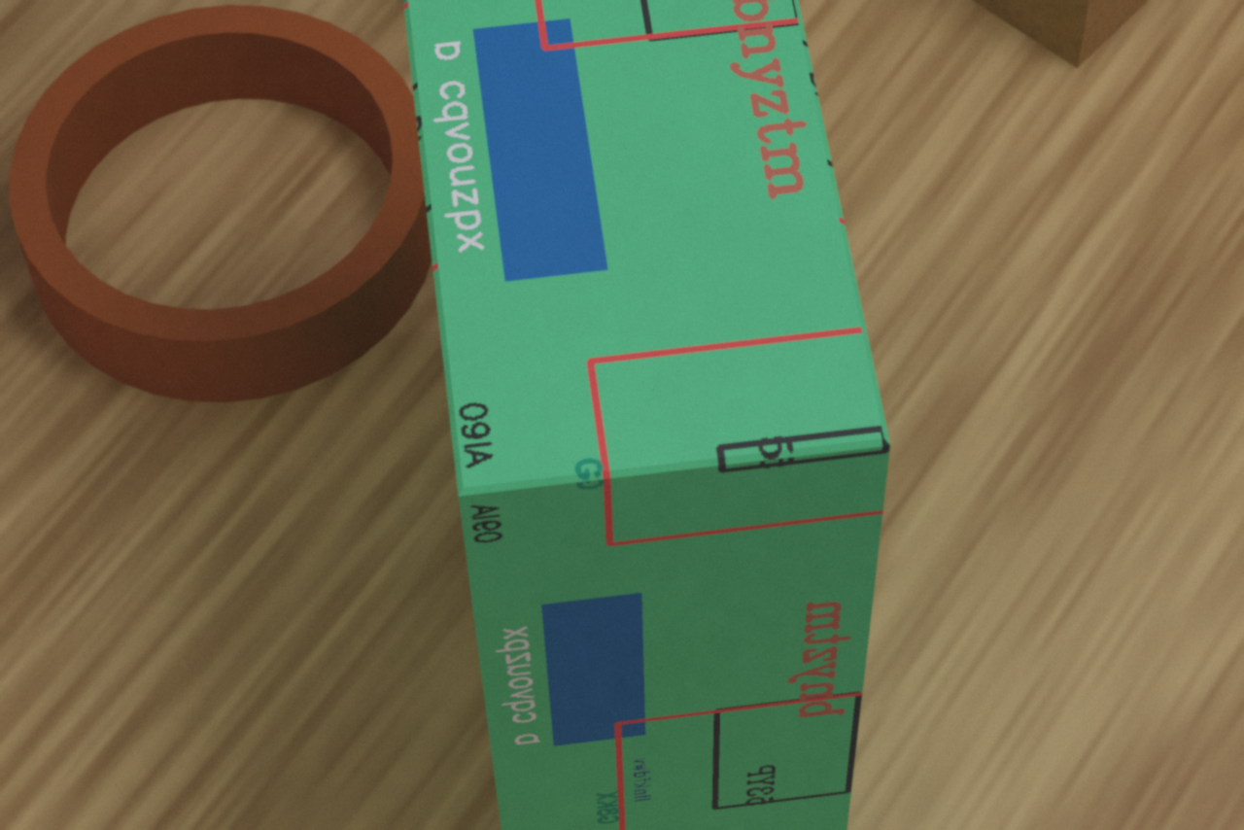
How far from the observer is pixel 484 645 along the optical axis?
437mm

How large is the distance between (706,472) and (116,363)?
25.8cm

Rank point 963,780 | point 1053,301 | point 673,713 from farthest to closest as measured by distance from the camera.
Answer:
point 1053,301
point 963,780
point 673,713

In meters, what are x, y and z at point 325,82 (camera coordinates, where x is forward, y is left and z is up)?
(0.663, 0.068, 0.076)

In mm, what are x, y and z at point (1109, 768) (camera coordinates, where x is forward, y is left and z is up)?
(582, -98, -71)

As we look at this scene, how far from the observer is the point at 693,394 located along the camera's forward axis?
40.7cm

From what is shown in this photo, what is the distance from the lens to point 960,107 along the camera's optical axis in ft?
2.207

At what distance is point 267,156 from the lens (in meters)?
0.669

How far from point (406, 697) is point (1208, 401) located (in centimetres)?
18.4

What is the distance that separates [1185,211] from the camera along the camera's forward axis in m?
0.656

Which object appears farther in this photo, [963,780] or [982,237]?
[982,237]

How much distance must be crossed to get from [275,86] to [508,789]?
0.245 m

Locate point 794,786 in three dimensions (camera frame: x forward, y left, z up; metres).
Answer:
(0.493, -0.029, -0.063)

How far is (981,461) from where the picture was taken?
621 millimetres

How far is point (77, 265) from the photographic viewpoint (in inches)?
24.55

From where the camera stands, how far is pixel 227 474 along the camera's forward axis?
0.623 meters

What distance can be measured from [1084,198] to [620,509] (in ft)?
0.913

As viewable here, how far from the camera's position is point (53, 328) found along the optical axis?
25.36 inches

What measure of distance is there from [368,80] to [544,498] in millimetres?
266

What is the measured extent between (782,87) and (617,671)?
93 mm

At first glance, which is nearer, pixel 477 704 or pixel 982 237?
pixel 477 704

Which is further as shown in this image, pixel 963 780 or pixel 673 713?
pixel 963 780

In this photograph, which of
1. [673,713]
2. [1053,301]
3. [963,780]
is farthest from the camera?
[1053,301]
